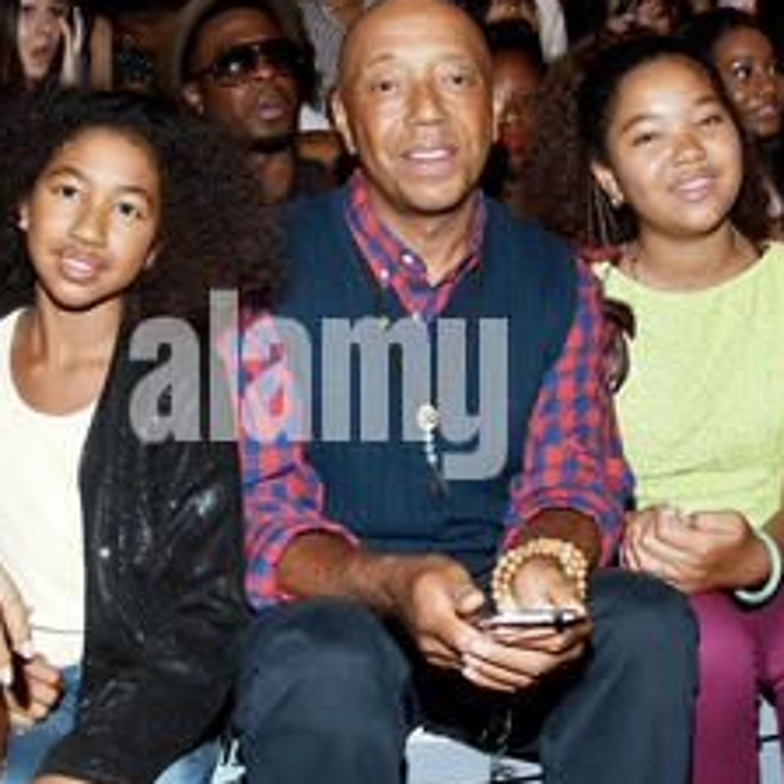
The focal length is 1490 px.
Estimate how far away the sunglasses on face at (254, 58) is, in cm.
357.8
